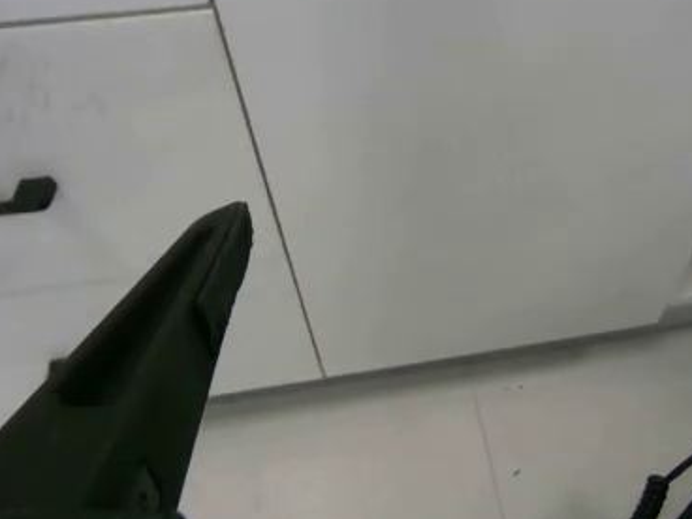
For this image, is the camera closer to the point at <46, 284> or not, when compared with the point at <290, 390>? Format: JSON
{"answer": true}
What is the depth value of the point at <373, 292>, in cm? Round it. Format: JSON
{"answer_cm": 53}
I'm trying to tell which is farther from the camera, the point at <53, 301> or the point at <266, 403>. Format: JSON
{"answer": "point at <266, 403>"}
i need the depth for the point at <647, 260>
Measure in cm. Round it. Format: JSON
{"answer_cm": 53}
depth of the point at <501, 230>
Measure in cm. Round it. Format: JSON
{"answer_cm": 49}
